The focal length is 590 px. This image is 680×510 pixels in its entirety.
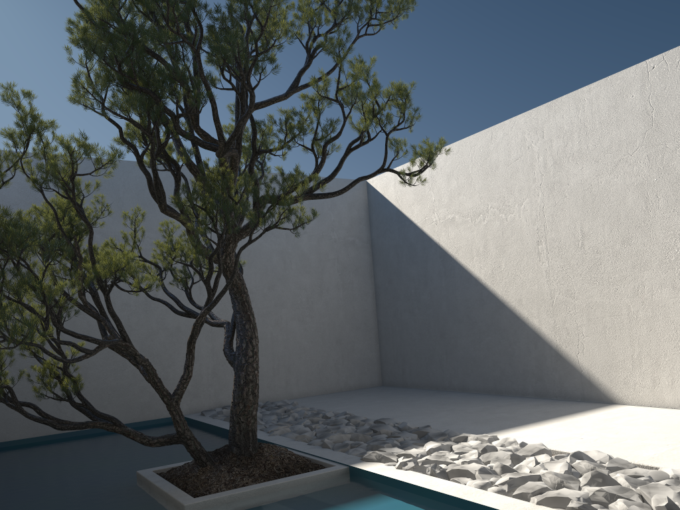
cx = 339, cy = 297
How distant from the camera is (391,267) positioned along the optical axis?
7.52 m

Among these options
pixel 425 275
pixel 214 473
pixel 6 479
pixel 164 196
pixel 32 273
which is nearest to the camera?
pixel 32 273

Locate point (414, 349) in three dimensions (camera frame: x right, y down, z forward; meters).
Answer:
(0.91, 0.64, 7.19)

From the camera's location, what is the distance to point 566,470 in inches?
116

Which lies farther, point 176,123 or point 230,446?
point 230,446

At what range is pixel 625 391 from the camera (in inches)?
193

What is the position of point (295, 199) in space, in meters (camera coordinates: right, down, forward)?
(-0.25, -0.55, 3.29)

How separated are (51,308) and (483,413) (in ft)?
12.2

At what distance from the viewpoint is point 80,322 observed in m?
5.87

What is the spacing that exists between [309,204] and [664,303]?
167 inches

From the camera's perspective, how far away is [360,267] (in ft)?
25.4

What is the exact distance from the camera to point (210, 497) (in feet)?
10.2

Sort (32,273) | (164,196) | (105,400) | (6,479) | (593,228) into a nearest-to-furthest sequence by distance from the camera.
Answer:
1. (32,273)
2. (164,196)
3. (6,479)
4. (593,228)
5. (105,400)

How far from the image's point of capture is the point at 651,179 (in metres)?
4.66

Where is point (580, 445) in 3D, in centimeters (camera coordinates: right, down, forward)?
(148, 91, 360)

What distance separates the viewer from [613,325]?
196 inches

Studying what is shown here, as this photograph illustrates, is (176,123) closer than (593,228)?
Yes

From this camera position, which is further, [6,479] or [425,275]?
[425,275]

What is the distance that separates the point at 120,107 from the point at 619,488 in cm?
274

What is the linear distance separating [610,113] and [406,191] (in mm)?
2724

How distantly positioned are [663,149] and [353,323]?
412 centimetres

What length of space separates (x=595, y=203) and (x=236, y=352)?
134 inches

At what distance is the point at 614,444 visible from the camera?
11.7 feet
